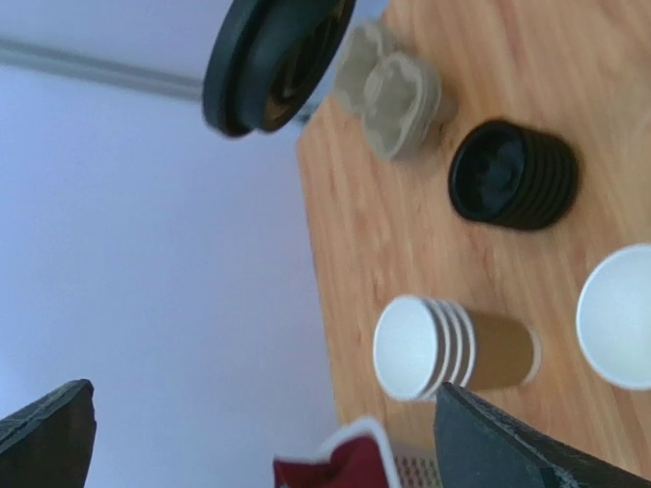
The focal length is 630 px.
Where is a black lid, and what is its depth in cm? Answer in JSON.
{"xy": [286, 19], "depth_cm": 21.3}
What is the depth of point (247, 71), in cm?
22.3
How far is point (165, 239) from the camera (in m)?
0.896
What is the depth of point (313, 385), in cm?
90.1
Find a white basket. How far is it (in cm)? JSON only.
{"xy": [410, 468], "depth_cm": 61.2}
